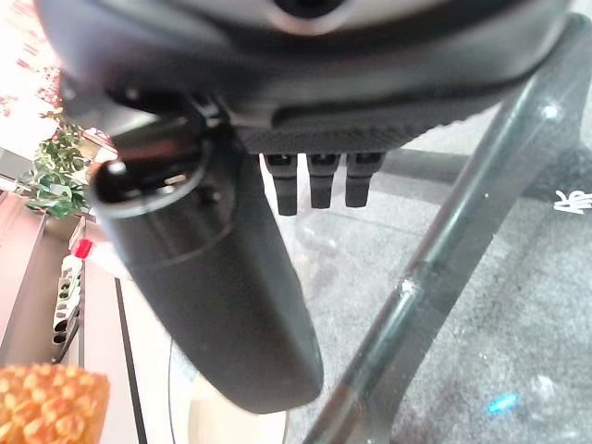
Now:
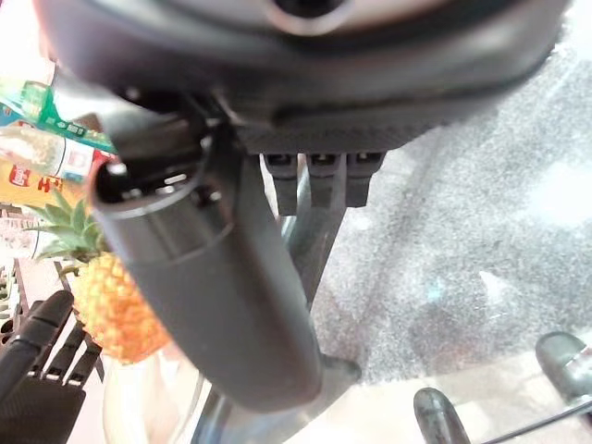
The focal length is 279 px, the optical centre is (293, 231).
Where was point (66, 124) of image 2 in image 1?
hidden
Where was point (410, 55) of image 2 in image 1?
on the gripper
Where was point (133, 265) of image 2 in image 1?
on the gripper
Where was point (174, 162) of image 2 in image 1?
on the gripper
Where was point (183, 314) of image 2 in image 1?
on the gripper
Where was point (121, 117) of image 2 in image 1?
on the gripper
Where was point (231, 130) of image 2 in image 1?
on the gripper
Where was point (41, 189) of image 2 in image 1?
hidden
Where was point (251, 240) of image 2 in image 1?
on the gripper
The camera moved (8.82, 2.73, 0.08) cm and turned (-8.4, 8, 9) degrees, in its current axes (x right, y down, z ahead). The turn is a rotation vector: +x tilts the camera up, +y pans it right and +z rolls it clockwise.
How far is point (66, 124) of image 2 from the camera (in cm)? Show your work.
Same point in image 1: hidden, so can't triangulate
Depth ≈ 37.8 cm
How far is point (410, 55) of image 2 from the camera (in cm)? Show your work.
Same point in image 1: it moves with the camera, so can't triangulate
Depth ≈ 4.2 cm
